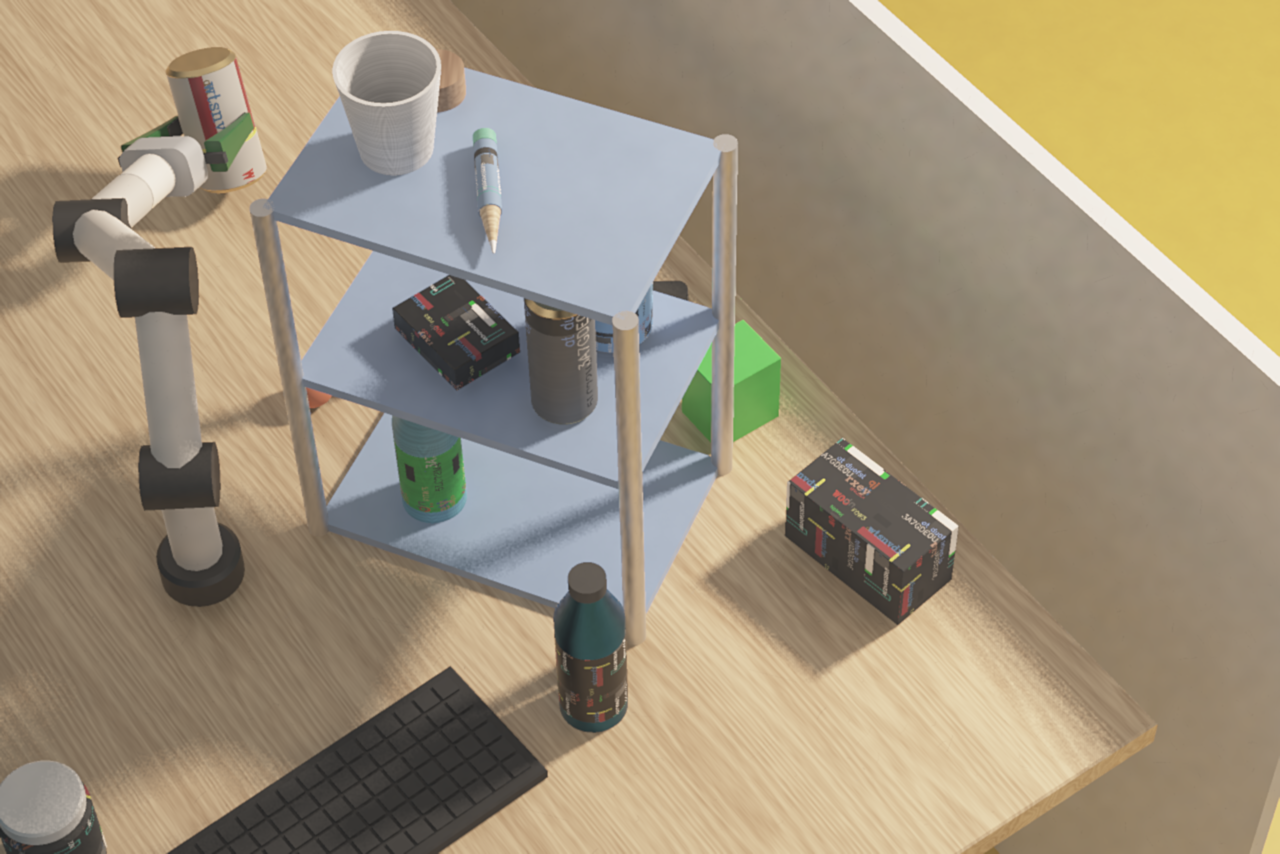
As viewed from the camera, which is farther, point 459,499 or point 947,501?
point 947,501

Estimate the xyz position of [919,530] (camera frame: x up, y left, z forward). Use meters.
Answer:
(-0.085, -0.228, 2.238)

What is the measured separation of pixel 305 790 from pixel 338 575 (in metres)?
0.220

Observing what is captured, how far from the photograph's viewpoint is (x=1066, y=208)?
228.4cm

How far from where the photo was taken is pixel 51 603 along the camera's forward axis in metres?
2.301

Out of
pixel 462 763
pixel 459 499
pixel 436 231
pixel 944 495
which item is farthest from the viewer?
pixel 944 495

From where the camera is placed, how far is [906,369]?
2.672m

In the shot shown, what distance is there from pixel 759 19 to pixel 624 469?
66.7 centimetres

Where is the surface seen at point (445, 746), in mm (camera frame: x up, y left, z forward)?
(-255, 155, 2186)

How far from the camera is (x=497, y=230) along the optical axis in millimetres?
2005

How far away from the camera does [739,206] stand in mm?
2818

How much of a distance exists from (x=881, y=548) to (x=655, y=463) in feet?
0.795

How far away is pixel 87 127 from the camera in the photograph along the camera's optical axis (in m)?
2.656

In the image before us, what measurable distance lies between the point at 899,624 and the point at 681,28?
750 millimetres

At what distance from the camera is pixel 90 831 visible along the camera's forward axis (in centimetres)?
209.0

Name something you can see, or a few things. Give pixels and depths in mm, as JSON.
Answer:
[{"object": "can", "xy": [561, 363], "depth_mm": 2088}]

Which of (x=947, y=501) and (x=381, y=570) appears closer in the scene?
(x=381, y=570)

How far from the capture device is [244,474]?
2.384 meters
